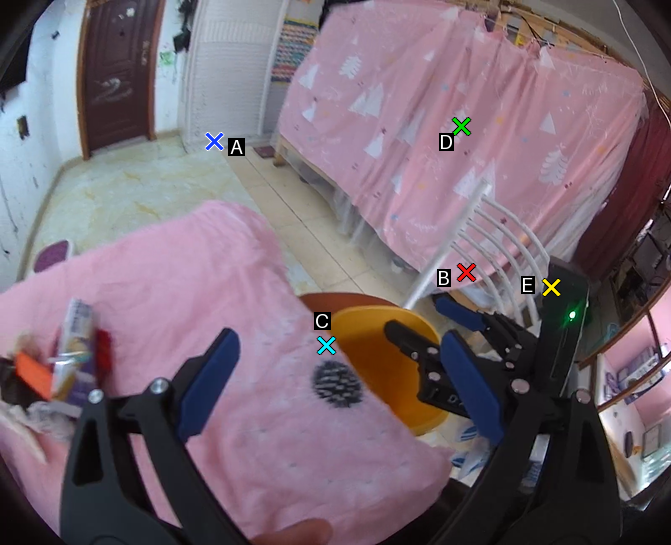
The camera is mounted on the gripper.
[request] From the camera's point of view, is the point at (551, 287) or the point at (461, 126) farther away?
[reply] the point at (461, 126)
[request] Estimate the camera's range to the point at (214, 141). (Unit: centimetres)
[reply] 204.1 cm
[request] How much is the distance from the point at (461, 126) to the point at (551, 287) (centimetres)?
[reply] 118.1 cm
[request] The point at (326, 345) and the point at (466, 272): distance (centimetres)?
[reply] 96.8 cm
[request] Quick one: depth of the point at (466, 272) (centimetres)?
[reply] 102.8 cm
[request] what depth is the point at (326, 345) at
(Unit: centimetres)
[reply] 24.5 cm
